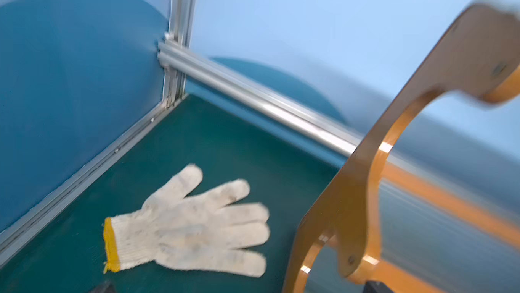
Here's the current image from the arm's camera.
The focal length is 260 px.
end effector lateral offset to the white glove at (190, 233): 6.0 centimetres left
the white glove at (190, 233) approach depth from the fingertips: 16.6 centimetres
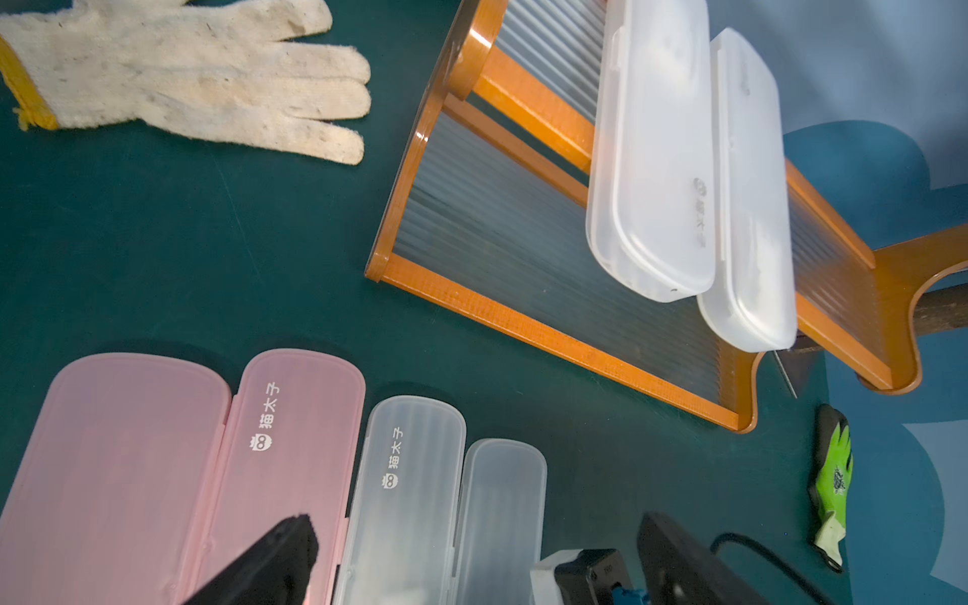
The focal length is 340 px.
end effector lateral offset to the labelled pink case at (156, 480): 17.7 centimetres left
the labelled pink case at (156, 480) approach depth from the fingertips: 6.9 centimetres
